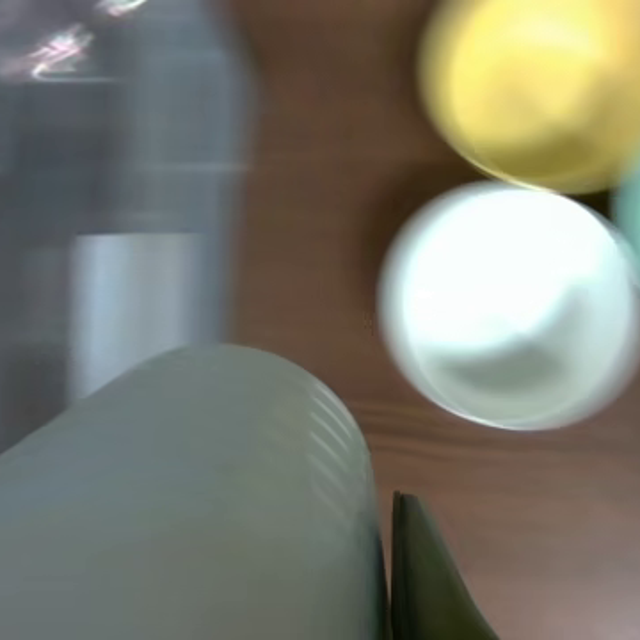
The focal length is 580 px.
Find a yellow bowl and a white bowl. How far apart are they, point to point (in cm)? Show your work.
Yellow bowl: pixel (557, 77), depth ≈ 32.5 cm
White bowl: pixel (512, 301), depth ≈ 32.1 cm
Offset in the image plane ≈ 13.0 cm
Depth offset = 32.5 − 32.1 = 0.4 cm
Total distance = √(offset in the image plane² + depth offset²) = √(13.0² + 0.4²) = 13.0 cm
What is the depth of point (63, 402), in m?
0.358
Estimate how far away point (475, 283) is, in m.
0.324
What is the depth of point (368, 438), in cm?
33.0
